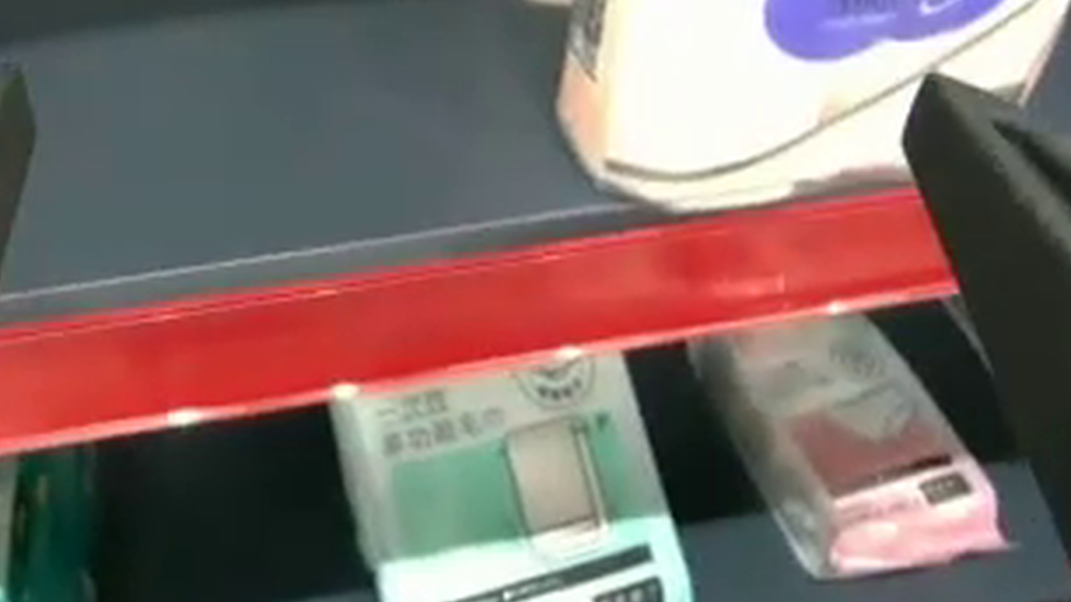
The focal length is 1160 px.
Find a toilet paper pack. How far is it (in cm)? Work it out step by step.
Pixel: (519, 540)
Opposite edges: (375, 568), (658, 488)
Size in pixels = sqrt((658 - 375)^2 + (568 - 488)^2) = 294 px
Physical size ≈ 16.8 cm
Depth = focal length * physical size / size in pixels = 1160 * 16.8 / 294 = 66.3 cm
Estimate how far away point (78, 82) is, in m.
0.412
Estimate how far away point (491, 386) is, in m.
0.654
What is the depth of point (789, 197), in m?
0.367
